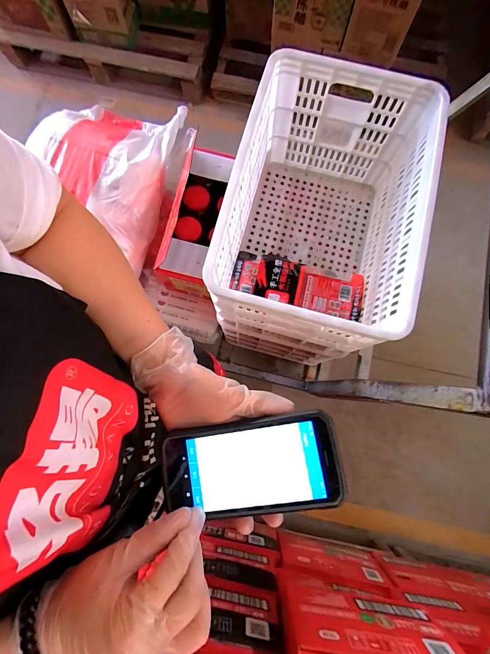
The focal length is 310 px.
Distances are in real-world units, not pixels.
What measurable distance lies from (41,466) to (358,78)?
33.41 inches

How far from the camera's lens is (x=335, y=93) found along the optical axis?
68.7cm

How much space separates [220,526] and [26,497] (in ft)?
3.12

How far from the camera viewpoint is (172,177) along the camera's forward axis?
3.455 feet

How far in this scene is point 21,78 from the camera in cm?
154.7

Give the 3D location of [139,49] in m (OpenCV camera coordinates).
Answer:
(-0.474, -1.250, 1.392)

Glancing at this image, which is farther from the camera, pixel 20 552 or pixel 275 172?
pixel 275 172

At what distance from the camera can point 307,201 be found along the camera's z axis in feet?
2.87

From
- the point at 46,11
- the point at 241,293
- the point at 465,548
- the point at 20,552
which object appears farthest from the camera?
the point at 46,11

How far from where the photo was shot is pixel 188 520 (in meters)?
0.25

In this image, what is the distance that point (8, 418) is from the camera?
16.8 centimetres

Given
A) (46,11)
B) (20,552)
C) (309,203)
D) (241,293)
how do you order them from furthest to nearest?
1. (46,11)
2. (309,203)
3. (241,293)
4. (20,552)

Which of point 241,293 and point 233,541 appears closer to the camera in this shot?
point 241,293

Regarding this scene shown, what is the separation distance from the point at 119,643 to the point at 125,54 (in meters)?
1.94

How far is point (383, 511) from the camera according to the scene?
3.921ft

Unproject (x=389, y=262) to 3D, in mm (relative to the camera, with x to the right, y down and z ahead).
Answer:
(305, -136, 650)

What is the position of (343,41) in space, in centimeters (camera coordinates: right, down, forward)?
(40.0, -116.0, 125.7)

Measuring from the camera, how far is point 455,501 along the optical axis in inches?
47.64

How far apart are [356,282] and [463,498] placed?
3.545 ft

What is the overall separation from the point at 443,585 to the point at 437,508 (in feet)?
1.06

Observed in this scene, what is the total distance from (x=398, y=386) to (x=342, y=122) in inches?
24.72

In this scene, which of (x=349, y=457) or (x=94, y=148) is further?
(x=349, y=457)

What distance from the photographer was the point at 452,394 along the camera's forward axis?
489 mm
